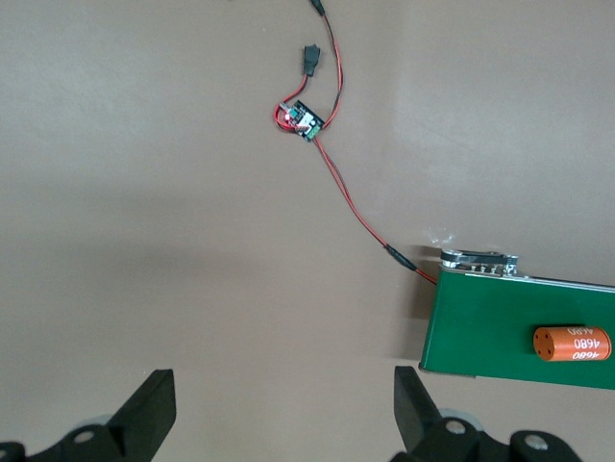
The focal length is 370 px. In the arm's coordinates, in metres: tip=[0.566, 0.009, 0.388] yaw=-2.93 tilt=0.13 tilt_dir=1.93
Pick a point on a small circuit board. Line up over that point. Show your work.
Small circuit board: pixel (300, 115)
Going straight down, the gripper lands at: (298, 219)
Error right in the image ≈ 0.007 m
Error up in the image ≈ 0.146 m
Image right, in the arm's axes = (cos(yaw), sin(yaw)) = (cos(-2.93), sin(-2.93)) = (-0.978, -0.210)
Image up, in the arm's axes = (-sin(yaw), cos(yaw)) = (0.210, -0.978)
Move = error right × image right + error up × image up = 0.007 × (-0.978, -0.210) + 0.146 × (0.210, -0.978) = (0.024, -0.144) m
New position = tip + move = (0.566, 0.009) + (0.024, -0.144) = (0.590, -0.135) m
Distance to move = √(0.024² + (-0.144)²) = 0.146 m
Lined up to begin with (within 0.02 m)? 0.146 ≥ 0.02, so no
